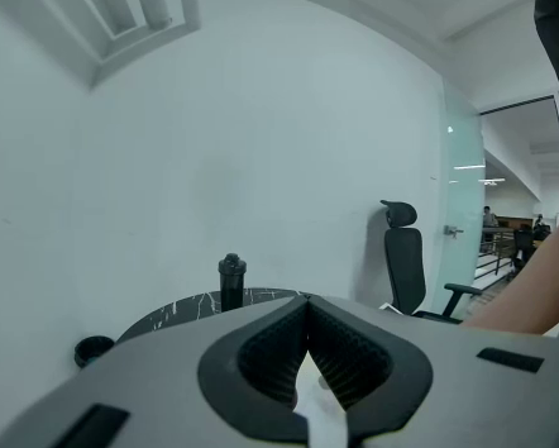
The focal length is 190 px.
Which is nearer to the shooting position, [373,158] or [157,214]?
[157,214]

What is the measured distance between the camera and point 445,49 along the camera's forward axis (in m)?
1.202

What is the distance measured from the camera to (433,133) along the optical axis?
121.7cm

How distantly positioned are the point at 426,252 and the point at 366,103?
1.286m

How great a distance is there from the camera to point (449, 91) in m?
1.236

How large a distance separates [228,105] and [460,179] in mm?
2139

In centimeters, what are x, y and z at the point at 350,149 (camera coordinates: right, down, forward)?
(42.8, -45.1, 104.8)

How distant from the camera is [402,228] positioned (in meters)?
1.023

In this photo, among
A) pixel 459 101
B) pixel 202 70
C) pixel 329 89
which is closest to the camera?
pixel 202 70

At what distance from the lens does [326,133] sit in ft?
3.287

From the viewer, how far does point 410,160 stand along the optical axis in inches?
46.10

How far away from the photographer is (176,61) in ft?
2.533

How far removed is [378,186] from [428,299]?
122.6cm

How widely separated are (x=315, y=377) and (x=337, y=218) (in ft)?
2.744

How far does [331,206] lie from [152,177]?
944mm

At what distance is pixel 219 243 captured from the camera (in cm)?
93.4

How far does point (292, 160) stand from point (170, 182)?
622mm

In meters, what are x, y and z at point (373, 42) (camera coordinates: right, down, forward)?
(0.699, -1.444, 1.005)

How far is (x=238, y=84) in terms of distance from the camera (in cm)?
86.3

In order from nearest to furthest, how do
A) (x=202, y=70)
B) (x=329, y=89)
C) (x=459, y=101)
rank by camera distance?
(x=202, y=70), (x=329, y=89), (x=459, y=101)

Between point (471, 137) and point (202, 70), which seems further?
point (471, 137)

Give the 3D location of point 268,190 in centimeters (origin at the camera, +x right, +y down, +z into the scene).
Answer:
(-5.7, -17.0, 96.4)
